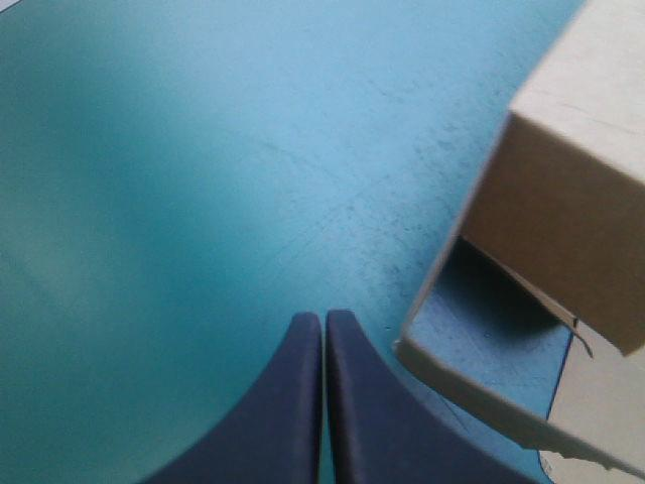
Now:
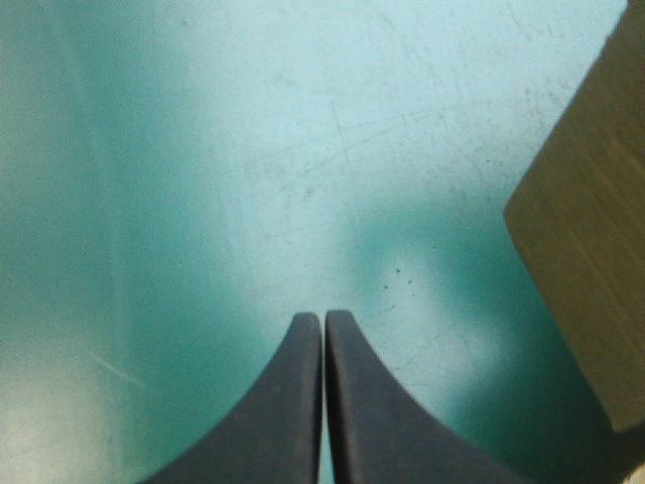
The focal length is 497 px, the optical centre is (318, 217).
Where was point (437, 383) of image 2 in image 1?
hidden
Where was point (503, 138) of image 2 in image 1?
[411, 203]
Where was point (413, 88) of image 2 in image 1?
[318, 194]
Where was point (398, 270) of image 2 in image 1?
hidden
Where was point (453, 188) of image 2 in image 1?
[383, 266]
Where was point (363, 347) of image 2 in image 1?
on the gripper
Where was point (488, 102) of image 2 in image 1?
[386, 177]
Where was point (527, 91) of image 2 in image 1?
[418, 151]
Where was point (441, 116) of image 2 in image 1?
[351, 207]
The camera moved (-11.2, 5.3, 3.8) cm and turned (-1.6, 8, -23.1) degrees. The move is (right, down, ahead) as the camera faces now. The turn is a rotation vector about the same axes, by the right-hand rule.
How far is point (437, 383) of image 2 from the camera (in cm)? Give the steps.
Same point in image 1: hidden, so can't triangulate
Estimated depth ≈ 31.4 cm
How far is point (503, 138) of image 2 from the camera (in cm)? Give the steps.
Same point in image 1: (411, 203)
Lens distortion: small
With the camera's turn undone = (411, 203) rotated by (1.6, -8, 23.1) degrees = (343, 213)
Parallax in x = 343 - 503 = -160 px
Pixels from centre = 343 - 318 = 25 px
Depth = (focal length · move right - pixels from centre · move ahead) / parallax = (497 · (-11.2) - 25 · 3.8) / (-160) = (-5566.4 - 95) / (-160) = -5661.4 / (-160) = 35.4 cm
